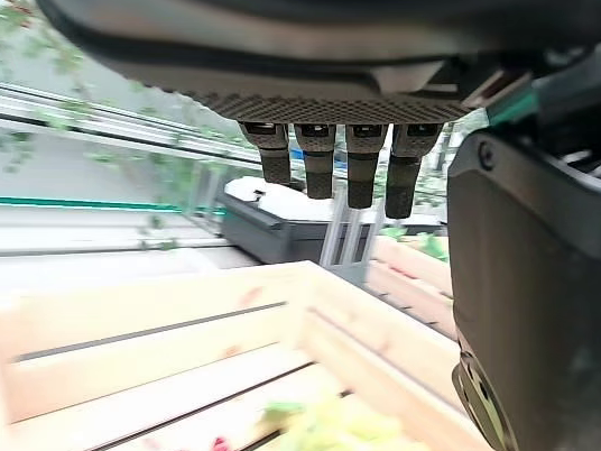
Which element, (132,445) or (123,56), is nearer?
(123,56)

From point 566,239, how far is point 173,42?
0.076 m

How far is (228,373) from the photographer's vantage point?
1.513ft

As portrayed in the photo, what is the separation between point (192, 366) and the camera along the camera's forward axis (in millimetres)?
435

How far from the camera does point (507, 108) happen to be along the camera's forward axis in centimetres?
5.8

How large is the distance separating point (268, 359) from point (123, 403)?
18.5cm

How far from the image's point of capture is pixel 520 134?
0.195 feet

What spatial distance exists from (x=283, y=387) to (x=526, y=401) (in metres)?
0.411

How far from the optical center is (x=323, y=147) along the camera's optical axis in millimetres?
157

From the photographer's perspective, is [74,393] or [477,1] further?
[74,393]

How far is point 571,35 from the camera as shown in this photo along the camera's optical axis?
48 mm

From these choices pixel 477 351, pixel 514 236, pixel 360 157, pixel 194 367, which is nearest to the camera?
pixel 514 236

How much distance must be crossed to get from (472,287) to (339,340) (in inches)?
17.01

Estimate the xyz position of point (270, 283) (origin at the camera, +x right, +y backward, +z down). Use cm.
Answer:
(-4.0, -48.0, 8.0)

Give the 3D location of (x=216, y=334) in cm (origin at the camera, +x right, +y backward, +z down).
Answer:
(-10.5, -44.8, 14.0)

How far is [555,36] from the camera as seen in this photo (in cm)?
4.8

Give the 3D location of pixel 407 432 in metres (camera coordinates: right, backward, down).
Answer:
(0.133, -0.410, 0.256)

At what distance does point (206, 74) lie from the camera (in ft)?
0.205

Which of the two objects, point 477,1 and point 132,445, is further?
point 132,445

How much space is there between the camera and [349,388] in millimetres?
475

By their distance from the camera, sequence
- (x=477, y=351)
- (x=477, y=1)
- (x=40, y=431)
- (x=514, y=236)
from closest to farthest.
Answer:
(x=477, y=1), (x=514, y=236), (x=477, y=351), (x=40, y=431)

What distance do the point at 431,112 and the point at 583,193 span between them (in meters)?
0.032

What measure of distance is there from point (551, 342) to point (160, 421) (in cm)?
40.3
